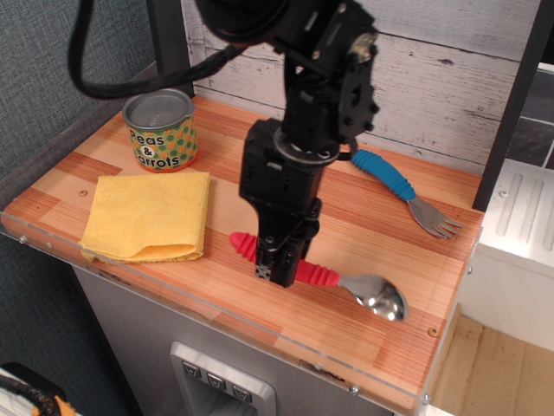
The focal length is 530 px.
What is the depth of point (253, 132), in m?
0.319
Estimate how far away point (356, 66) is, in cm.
26.6
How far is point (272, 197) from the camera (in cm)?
33.5
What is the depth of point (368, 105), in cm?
30.1
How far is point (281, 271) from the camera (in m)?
0.364
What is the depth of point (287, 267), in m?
0.346
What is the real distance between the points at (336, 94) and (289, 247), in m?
0.100
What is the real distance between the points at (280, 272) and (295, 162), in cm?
9.2
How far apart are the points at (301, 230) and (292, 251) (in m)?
0.047
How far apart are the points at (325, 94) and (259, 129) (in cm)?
5.0
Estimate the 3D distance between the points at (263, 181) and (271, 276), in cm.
7.6
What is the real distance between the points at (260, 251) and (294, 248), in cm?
2.6
